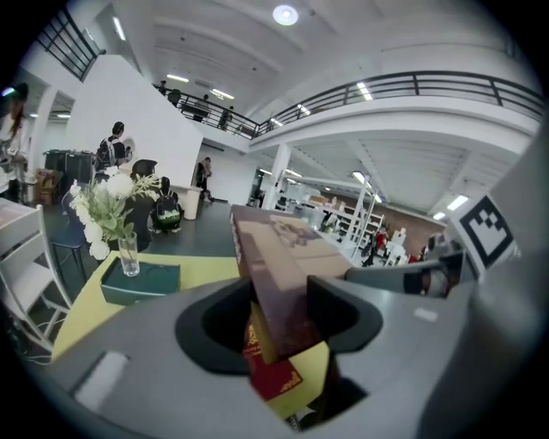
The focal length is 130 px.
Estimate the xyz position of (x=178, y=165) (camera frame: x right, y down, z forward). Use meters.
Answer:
(-2.216, -1.109, 2.453)

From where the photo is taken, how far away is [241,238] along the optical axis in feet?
0.43

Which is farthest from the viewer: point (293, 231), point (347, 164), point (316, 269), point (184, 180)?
point (347, 164)

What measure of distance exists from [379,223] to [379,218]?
25.1 cm

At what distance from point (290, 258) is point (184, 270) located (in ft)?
1.78

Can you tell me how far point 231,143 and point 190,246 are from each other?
389.2cm

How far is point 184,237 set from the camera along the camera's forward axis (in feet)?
6.25

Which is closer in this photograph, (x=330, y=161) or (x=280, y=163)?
(x=280, y=163)

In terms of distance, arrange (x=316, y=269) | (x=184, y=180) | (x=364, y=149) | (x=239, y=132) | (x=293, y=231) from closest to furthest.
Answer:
(x=316, y=269)
(x=293, y=231)
(x=364, y=149)
(x=184, y=180)
(x=239, y=132)

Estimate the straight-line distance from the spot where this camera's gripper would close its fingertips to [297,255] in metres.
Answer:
0.05

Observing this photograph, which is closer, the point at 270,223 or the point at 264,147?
the point at 270,223

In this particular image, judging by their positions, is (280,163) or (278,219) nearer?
(278,219)

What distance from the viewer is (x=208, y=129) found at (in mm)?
3567

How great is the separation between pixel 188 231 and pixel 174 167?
1537 mm

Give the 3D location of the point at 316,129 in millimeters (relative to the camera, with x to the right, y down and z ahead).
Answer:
(759, -1539, 2077)

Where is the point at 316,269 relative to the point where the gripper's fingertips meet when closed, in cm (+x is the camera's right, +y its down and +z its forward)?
(4.2, 1.5, 3.6)

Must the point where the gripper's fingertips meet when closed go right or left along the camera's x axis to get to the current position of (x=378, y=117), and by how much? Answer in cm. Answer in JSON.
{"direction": "right", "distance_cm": 135.5}

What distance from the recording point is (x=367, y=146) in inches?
84.01

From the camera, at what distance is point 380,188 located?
3713mm

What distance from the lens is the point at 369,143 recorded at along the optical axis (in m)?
2.02

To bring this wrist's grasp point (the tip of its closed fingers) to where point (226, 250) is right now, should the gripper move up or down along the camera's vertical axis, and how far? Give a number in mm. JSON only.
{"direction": "down", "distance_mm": 570}

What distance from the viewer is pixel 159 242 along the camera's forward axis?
151.8 centimetres

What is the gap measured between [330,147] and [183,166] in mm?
3543

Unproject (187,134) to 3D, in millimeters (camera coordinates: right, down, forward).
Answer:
(-2016, -1815, 2341)

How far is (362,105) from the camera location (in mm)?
1291

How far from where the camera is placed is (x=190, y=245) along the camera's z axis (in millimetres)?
1789

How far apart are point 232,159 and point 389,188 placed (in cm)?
640.9
